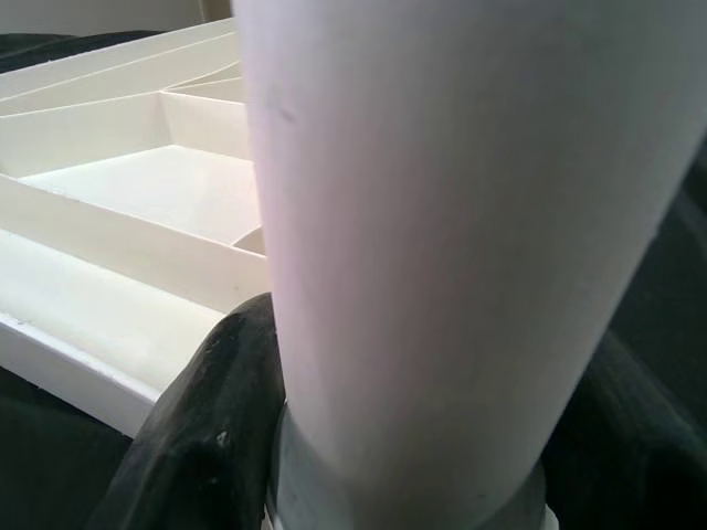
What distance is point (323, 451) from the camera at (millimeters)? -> 58 mm
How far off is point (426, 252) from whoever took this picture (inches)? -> 1.9 in
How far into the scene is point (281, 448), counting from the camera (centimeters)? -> 6.3 cm
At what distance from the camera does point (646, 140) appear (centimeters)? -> 4.3 cm
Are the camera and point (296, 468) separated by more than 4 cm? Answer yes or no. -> Yes
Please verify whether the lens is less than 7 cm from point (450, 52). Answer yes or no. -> Yes
